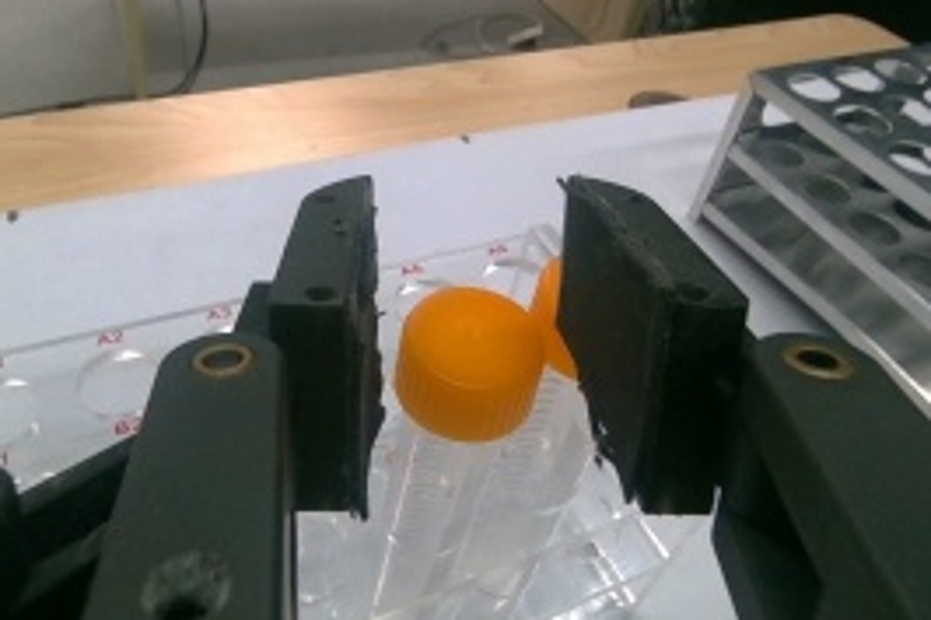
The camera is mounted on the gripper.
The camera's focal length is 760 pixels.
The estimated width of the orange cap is 0.019 m.
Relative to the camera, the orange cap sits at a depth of 0.104 m.
